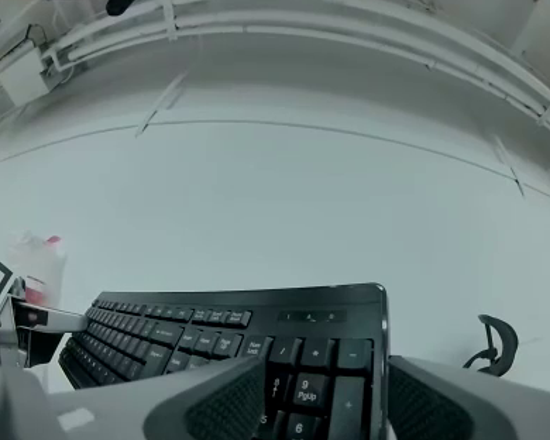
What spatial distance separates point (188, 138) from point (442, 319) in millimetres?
1447

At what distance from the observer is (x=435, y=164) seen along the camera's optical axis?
1009 millimetres

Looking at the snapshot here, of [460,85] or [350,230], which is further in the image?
[460,85]

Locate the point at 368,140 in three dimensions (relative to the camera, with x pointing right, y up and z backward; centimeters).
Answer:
(50.1, 46.0, -109.3)

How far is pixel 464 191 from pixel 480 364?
3.012 feet

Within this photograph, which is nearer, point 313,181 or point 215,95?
point 313,181

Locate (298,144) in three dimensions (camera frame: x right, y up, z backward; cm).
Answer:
(10.8, 38.3, -106.8)

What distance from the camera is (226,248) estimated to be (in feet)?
2.574

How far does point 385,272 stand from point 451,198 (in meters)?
0.634

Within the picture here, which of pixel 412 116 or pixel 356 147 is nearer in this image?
pixel 356 147

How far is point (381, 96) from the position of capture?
1.458 m

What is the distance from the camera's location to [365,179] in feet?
3.077

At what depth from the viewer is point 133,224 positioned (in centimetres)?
87.3

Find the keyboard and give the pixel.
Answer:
(185,320)

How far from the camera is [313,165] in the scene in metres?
0.988

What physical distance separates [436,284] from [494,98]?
8.611ft

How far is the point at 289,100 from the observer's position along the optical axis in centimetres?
137.3

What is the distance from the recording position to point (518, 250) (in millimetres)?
691
